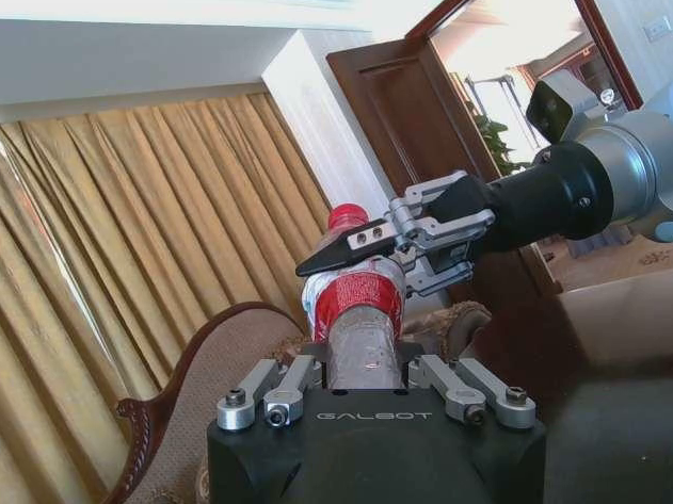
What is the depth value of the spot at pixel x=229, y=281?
2503 millimeters
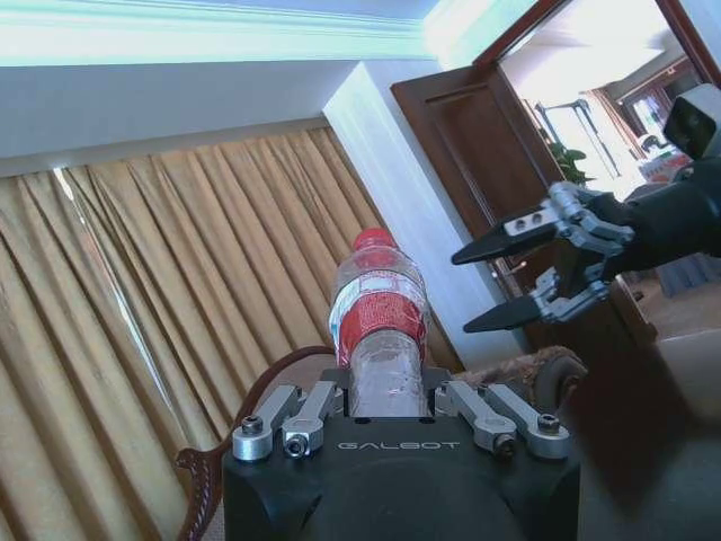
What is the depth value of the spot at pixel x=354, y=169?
3161 millimeters
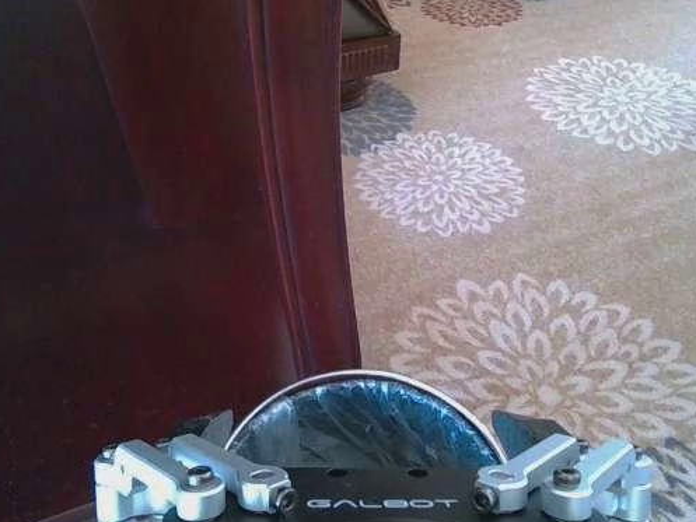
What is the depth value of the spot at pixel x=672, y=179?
1071 millimeters
